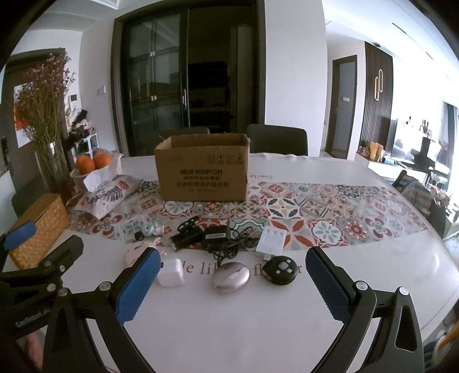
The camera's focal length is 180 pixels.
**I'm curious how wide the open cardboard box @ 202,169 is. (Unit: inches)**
about 8.8 inches

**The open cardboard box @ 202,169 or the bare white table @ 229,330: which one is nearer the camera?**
the bare white table

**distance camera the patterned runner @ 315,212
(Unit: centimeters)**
about 42.6 centimeters

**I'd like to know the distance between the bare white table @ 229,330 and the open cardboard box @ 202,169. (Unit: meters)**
about 0.340 meters

